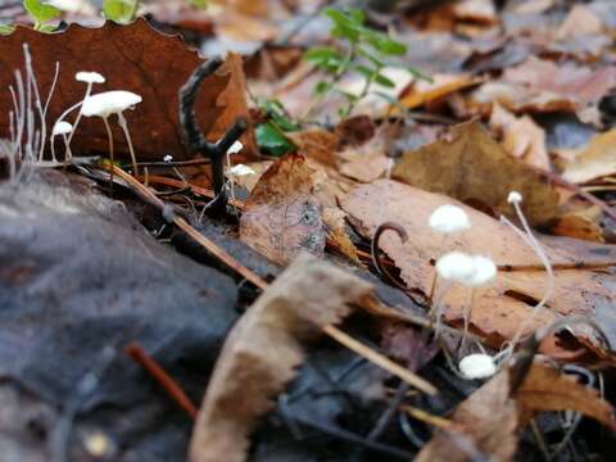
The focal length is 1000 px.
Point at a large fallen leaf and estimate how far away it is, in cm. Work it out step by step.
Pixel: (478, 173)
Endpoints: (404, 153), (557, 198)
Size in pixels = √((557 - 404)² + (198 - 153)²) = 159 px
Physical size ≈ 3.3 cm
Distance from the camera = focal length × physical size / size in pixels = 1000 × 3.3 / 159 = 20.8 cm
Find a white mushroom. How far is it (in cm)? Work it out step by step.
Pixel: (89, 89)
Endpoints: (64, 159), (91, 72)
Size in pixels = √((91 - 64)² + (159 - 72)²) = 91 px
Physical size ≈ 1.3 cm
Distance from the camera = focal length × physical size / size in pixels = 1000 × 1.3 / 91 = 14.3 cm
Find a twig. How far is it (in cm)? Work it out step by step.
Pixel: (265, 284)
Endpoints: (105, 166), (434, 394)
Size in pixels = √((434 - 105)² + (394 - 166)²) = 400 px
Physical size ≈ 5.1 cm
Distance from the camera = focal length × physical size / size in pixels = 1000 × 5.1 / 400 = 12.8 cm
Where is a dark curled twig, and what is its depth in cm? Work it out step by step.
Pixel: (200, 139)
Endpoints: (195, 69), (223, 214)
Size in pixels = √((223 - 195)² + (214 - 69)²) = 148 px
Physical size ≈ 2.0 cm
Distance from the camera = focal length × physical size / size in pixels = 1000 × 2.0 / 148 = 13.5 cm
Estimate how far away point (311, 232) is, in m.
0.157
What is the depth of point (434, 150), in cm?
20.8
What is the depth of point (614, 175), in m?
0.228
